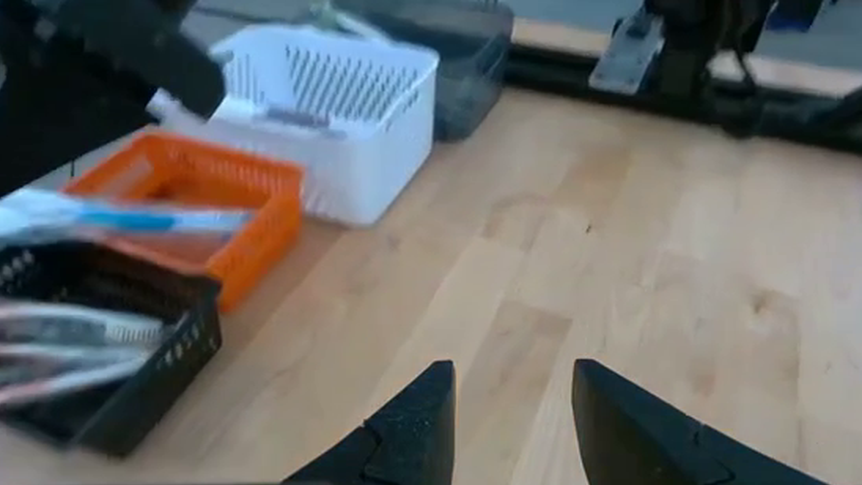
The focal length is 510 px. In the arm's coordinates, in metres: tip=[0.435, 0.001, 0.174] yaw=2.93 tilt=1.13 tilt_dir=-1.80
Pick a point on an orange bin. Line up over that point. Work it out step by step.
Orange bin: pixel (209, 181)
Going straight down, the gripper lands: below the image
Error right in the image ≈ -0.209 m
Error up in the image ≈ 0.283 m
Image right, in the arm's axes = (cos(yaw), sin(yaw)) = (cos(2.93), sin(2.93)) = (-0.978, 0.210)
Image up, in the arm's axes = (-sin(yaw), cos(yaw)) = (-0.210, -0.978)
Move = error right · image right + error up · image up = -0.209 · (-0.978, 0.210) + 0.283 · (-0.210, -0.978) = (0.145, -0.321) m
Target = tip + move = (0.435, 0.001) + (0.145, -0.321) = (0.580, -0.320) m
Length of the move = √(0.145² + (-0.321)²) = 0.352 m
Lined up before the move (within 0.02 m)? 0.352 ≥ 0.02, so no
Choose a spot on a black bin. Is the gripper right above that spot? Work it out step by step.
Black bin: pixel (131, 370)
Going straight down, the gripper lands: below the image
Error right in the image ≈ -0.191 m
Error up in the image ≈ 0.102 m
Image right, in the arm's axes = (cos(yaw), sin(yaw)) = (cos(2.93), sin(2.93)) = (-0.978, 0.210)
Image up, in the arm's axes = (-sin(yaw), cos(yaw)) = (-0.210, -0.978)
Move = error right · image right + error up · image up = -0.191 · (-0.978, 0.210) + 0.102 · (-0.210, -0.978) = (0.165, -0.140) m
Target = tip + move = (0.435, 0.001) + (0.165, -0.140) = (0.600, -0.139) m
Length of the move = √(0.165² + (-0.140)²) = 0.216 m
Lined up (within 0.02 m)? 0.216 ≥ 0.02, so no
